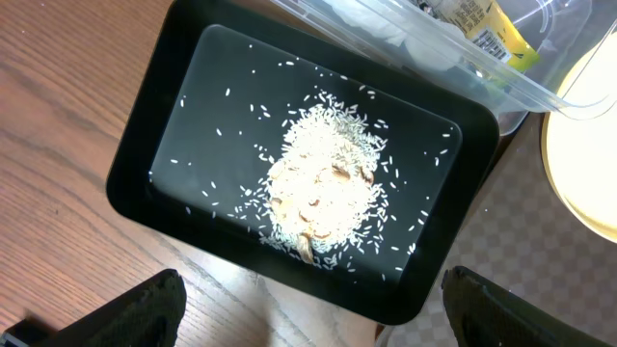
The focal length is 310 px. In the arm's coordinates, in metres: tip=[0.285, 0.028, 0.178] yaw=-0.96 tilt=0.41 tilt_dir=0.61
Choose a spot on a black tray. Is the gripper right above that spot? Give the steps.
Black tray: pixel (222, 42)
Spot straight below the gripper: (309, 202)
Error right in the picture ≈ -0.078 m
Error up in the picture ≈ 0.139 m
Picture right, in the arm's axes = (cos(yaw), sin(yaw)) = (cos(-0.96), sin(-0.96)) = (0.574, -0.819)
Picture up, in the arm's axes = (-sin(yaw), cos(yaw)) = (0.819, 0.574)
Move = error right × picture right + error up × picture up = -0.078 × (0.574, -0.819) + 0.139 × (0.819, 0.574) = (0.069, 0.144) m
Target = tip + move = (0.285, 0.028) + (0.069, 0.144) = (0.354, 0.172) m
Distance to move = √(0.069² + 0.144²) = 0.160 m
Lined up (within 0.02 m)? 0.160 ≥ 0.02, so no
